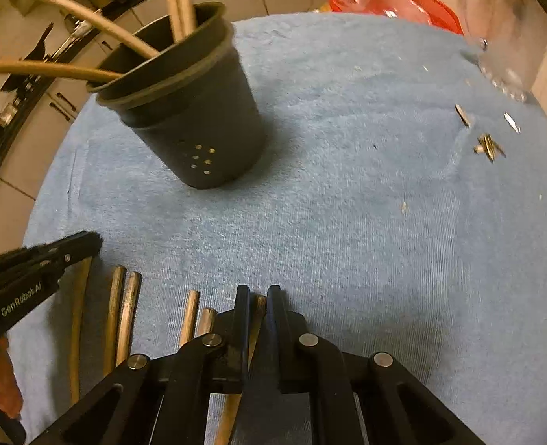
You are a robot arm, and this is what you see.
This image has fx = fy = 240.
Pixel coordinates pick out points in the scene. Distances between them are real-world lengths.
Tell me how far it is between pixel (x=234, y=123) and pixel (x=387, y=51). 20cm
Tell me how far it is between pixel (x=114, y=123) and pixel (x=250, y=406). 31cm
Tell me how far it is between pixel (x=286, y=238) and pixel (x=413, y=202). 8cm
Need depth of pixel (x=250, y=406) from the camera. 10cm
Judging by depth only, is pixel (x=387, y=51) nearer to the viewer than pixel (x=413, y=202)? no
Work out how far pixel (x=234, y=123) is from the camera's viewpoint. 12cm
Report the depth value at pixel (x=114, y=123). 23cm
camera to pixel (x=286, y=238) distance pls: 13cm
